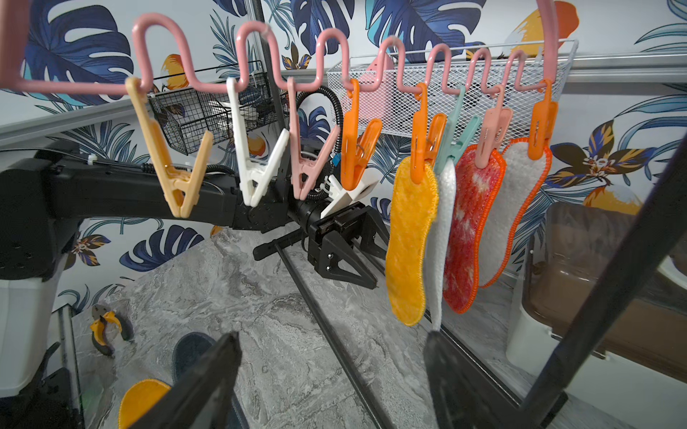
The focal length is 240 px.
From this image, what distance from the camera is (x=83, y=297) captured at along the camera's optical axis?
0.635 m

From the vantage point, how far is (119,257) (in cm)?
67.1

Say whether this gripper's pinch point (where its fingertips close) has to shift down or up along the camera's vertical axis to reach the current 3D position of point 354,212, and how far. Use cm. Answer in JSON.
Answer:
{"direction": "up", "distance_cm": 4.8}

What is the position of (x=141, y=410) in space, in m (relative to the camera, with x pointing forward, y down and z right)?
(0.405, 0.316, -0.323)

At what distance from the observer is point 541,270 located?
32.4cm

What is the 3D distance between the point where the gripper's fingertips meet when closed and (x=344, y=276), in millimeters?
227

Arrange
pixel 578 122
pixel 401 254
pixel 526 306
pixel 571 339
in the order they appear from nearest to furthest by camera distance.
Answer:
pixel 571 339
pixel 401 254
pixel 526 306
pixel 578 122

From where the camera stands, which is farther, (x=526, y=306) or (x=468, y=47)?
(x=468, y=47)

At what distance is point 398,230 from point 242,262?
0.548 meters

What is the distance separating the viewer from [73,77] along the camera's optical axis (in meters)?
0.508

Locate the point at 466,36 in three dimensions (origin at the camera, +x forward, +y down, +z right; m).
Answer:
(0.431, -0.292, 0.240)

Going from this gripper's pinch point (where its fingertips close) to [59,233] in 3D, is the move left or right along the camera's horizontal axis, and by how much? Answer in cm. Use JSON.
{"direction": "left", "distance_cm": 30.0}

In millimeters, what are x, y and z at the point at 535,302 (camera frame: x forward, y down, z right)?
(328, 119, 278)

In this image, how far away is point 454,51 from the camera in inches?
17.76

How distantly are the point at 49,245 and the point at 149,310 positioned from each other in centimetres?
40.1

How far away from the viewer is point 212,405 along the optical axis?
0.074m

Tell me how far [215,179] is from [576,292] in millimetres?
476

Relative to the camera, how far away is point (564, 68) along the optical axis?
327 millimetres

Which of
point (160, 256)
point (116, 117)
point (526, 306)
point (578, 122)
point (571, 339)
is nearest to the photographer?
point (571, 339)

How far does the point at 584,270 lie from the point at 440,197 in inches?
8.90

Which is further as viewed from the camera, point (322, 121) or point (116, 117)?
point (322, 121)

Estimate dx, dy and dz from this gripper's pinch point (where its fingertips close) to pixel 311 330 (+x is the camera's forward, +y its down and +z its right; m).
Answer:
(0.396, 0.180, -0.044)

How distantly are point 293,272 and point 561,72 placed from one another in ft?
1.937

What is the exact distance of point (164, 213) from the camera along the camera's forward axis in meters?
0.304

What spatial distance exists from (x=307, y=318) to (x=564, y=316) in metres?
0.419

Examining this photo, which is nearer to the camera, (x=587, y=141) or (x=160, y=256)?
(x=587, y=141)

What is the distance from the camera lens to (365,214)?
366 millimetres
